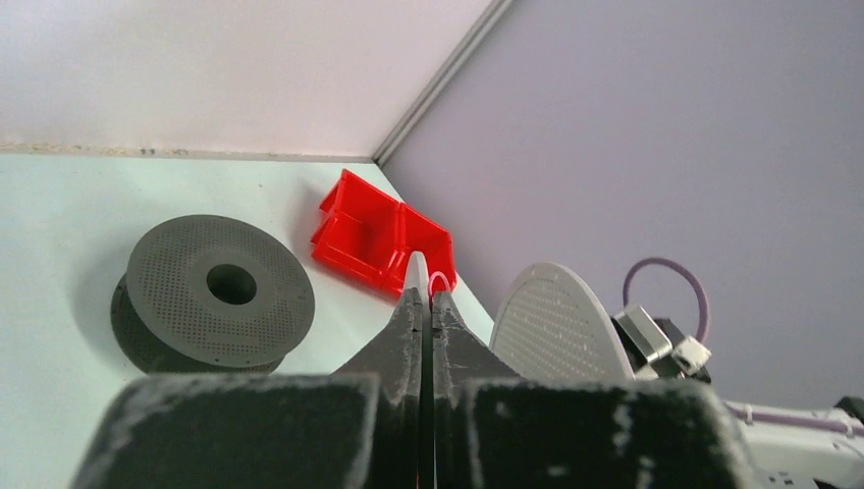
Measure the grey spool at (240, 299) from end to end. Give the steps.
Actual span ≈ 19.5 cm
Endpoints: (132, 252), (308, 330)
Span in the image = sqrt((308 - 132)^2 + (330 - 252)^2) = 193 px
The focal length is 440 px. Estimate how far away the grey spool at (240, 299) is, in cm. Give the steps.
Distance = focal length * actual span / span in the image = 440 * 19.5 / 193 = 44.5 cm
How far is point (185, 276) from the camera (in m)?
0.453
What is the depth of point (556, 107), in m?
0.841
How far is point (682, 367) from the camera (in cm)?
34.2
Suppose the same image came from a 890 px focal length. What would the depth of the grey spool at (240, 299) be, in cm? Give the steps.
Distance = focal length * actual span / span in the image = 890 * 19.5 / 193 = 89.9 cm
